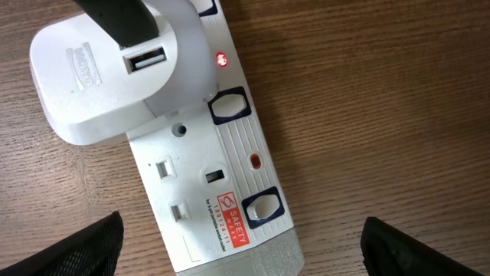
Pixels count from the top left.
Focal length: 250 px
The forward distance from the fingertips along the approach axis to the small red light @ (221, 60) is 5.2 centimeters.
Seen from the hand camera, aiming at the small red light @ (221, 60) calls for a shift up.
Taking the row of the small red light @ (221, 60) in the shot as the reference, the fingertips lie below it.
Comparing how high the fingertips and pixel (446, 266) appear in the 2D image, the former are higher.
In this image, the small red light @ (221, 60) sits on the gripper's left.
